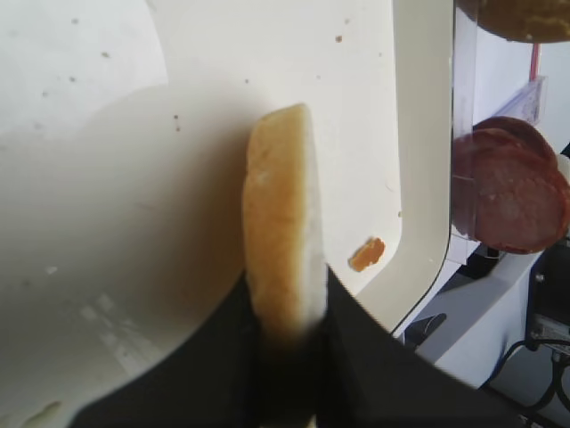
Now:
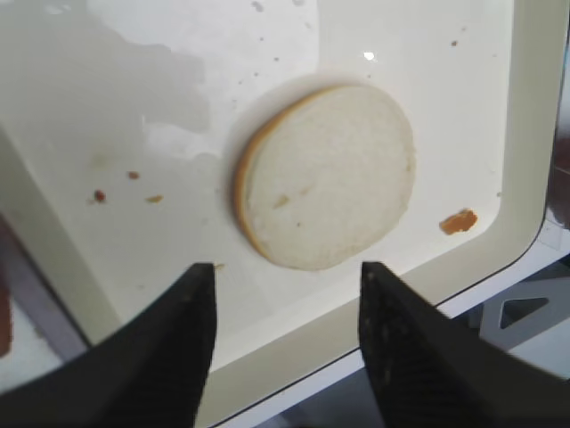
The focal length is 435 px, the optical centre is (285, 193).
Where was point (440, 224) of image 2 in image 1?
[349, 260]
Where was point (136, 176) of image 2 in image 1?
out of view
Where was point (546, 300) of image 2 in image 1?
[444, 316]
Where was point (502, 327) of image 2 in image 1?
hidden
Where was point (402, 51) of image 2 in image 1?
[282, 48]
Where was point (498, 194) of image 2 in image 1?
[399, 214]
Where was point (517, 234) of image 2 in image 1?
[426, 255]
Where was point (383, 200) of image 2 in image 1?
hidden
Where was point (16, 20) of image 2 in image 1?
out of view
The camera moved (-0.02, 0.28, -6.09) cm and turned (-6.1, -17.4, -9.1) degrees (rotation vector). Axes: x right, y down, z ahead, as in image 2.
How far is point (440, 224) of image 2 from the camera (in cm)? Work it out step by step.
In image 1: (349, 260)
Lens distortion: small
Corrected for the turn = (349, 260) rotated by (6.1, 17.4, 9.1) degrees = (484, 238)
Parallax in x = 484 - 440 = 44 px
Pixels from centre = 484 - 285 = 199 px
Depth = (focal length * move right - pixels from centre * move ahead) / parallax = (435 * (-0.02) - 199 * (-6.09)) / 44 = (-8.7 - (-1211.91)) / 44 = 1203.21 / 44 = 27.3 cm
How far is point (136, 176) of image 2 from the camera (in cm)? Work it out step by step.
In image 1: out of view, so can't triangulate
Depth: about 17.3 cm
